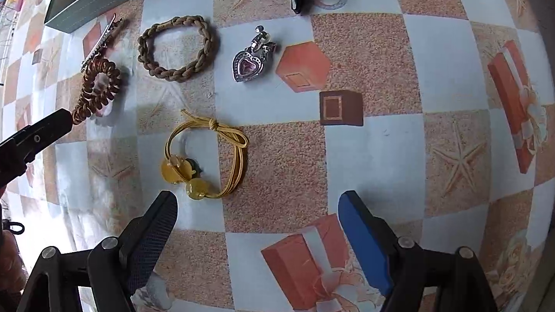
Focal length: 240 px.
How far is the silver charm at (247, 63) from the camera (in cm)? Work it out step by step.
Real span: about 3.3 cm
Edges: (235, 81), (268, 36)
Span in pixels = sqrt((268 - 235)^2 + (81 - 36)^2) = 56 px
Distance from the camera = focal length * real span / span in pixels = 240 * 3.3 / 56 = 14.1 cm
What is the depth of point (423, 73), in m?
0.118
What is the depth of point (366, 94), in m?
0.126
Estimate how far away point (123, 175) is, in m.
0.159
